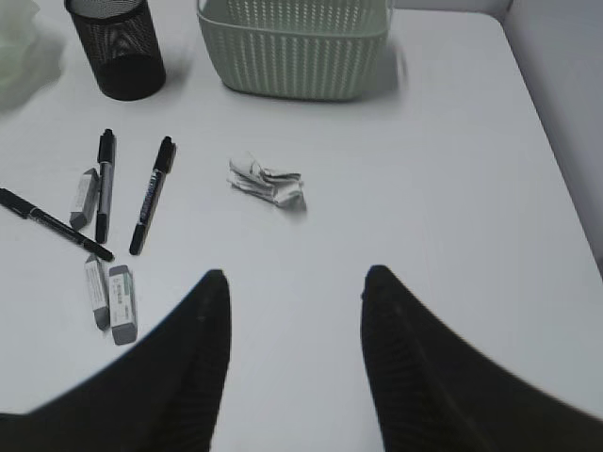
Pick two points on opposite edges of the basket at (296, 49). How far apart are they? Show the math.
Real span ≈ 17.6 cm
Edges: (207, 50), (381, 50)
Span in the image = 381 - 207 = 174 px
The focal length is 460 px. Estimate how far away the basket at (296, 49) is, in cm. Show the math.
Distance = focal length * real span / span in the image = 460 * 17.6 / 174 = 46.5 cm
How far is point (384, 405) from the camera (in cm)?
10.0
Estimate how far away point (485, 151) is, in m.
0.467
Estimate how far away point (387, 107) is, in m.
0.503
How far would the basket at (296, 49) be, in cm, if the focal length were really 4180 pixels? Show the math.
Distance = focal length * real span / span in the image = 4180 * 17.6 / 174 = 422.8 cm
